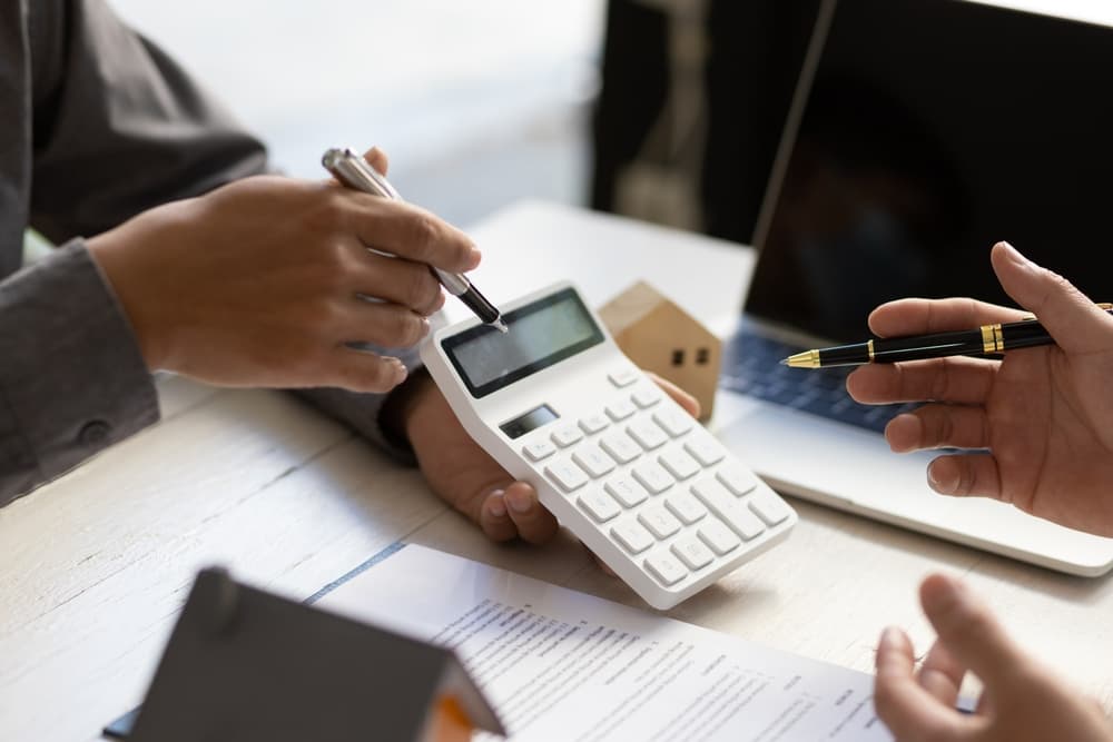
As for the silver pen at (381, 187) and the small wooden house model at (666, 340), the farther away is the small wooden house model.
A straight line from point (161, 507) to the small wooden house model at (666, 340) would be 0.259 m long.
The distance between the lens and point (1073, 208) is 0.949 m.
